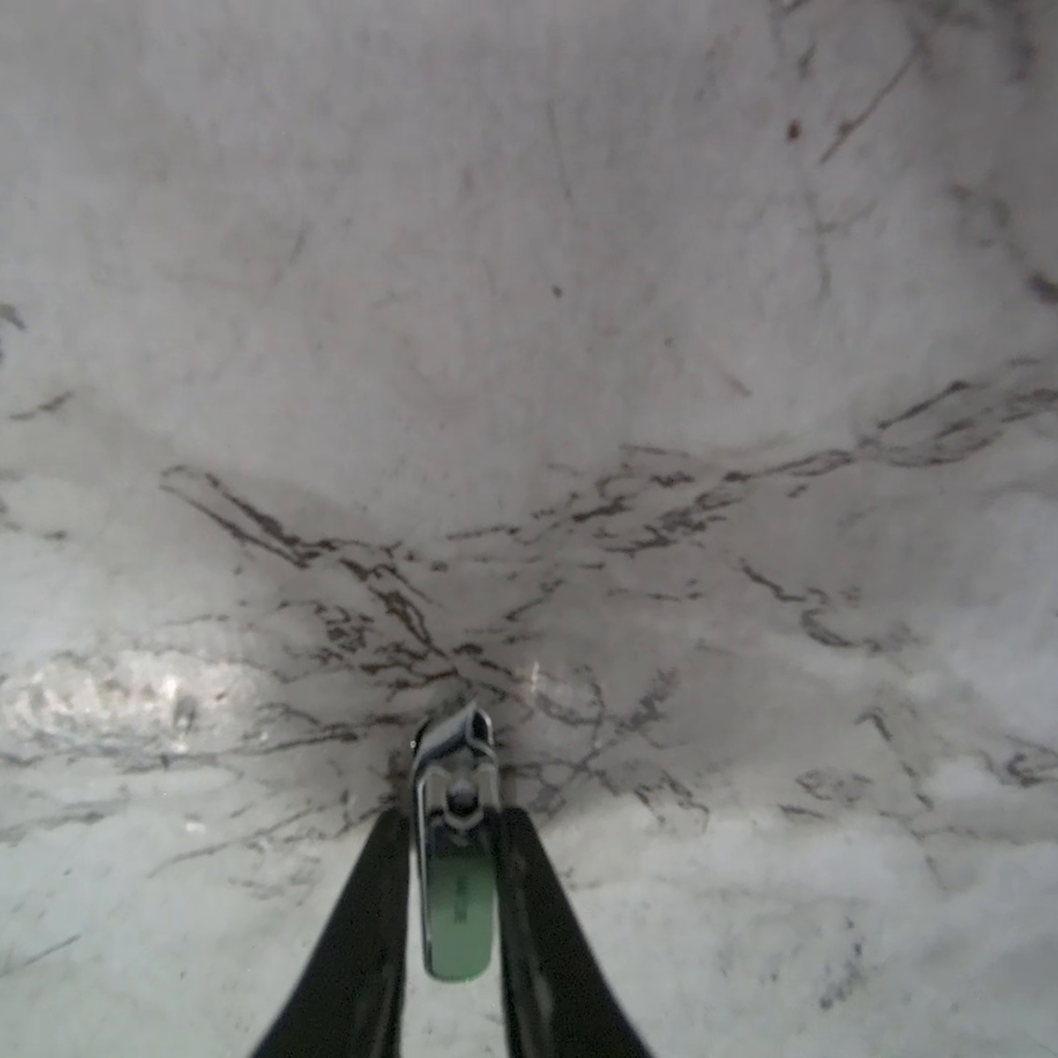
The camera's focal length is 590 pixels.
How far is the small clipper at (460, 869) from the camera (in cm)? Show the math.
True size: about 4.0 cm
Endpoints: (451, 715), (468, 979)
Apparent size = sqrt((468 - 451)^2 + (979 - 715)^2) = 265 px
Distance from the camera = focal length * true size / apparent size = 590 * 4.0 / 265 = 8.9 cm
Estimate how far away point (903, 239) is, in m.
0.08
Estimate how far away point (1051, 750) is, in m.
0.11
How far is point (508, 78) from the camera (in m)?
0.07
